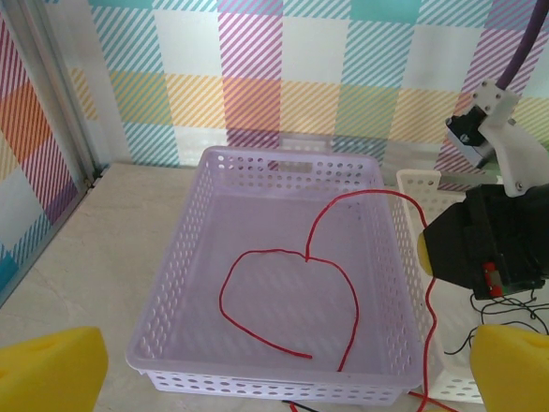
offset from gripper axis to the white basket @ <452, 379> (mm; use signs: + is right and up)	+146, -205
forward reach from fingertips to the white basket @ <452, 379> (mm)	153
